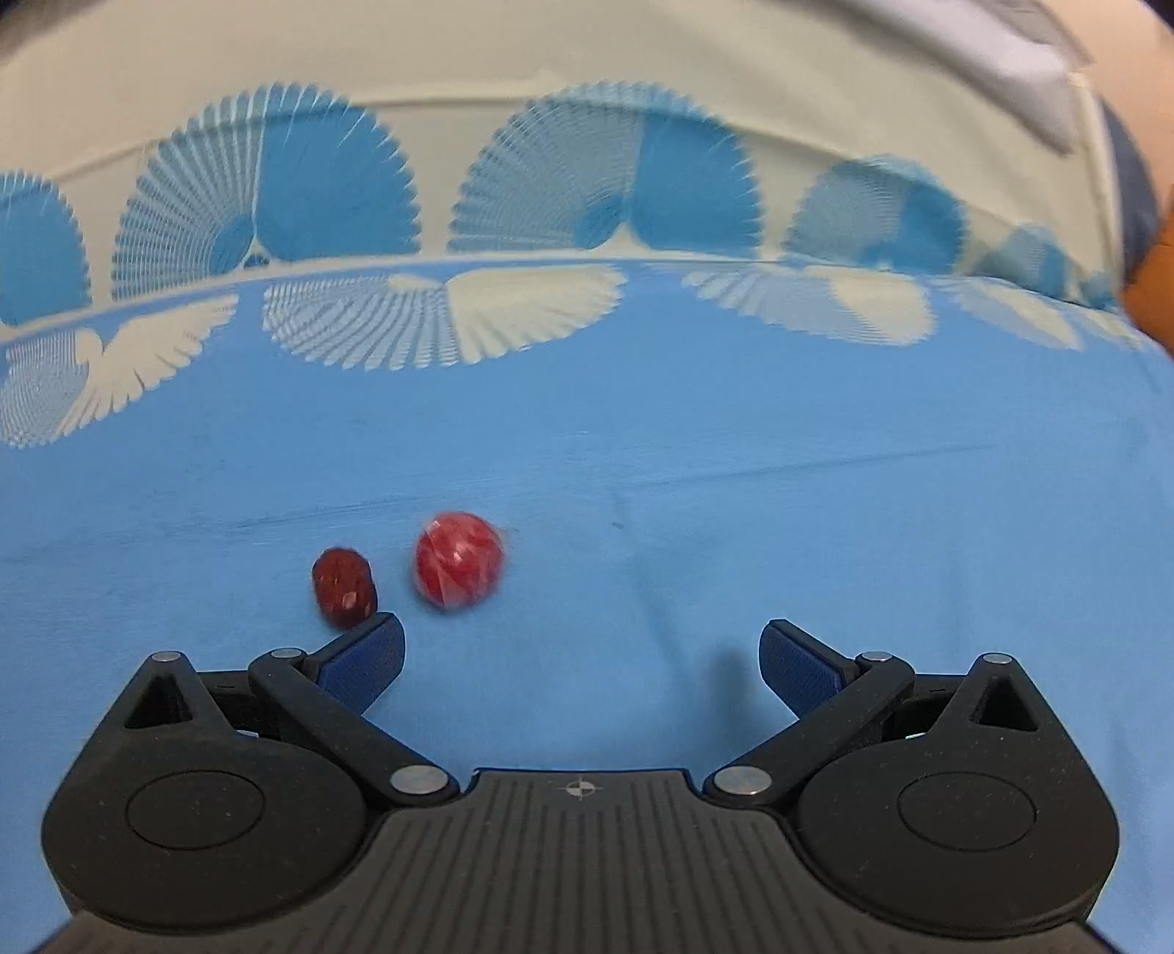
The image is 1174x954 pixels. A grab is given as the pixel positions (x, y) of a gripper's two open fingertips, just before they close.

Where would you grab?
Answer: [[400, 561], [522, 590]]

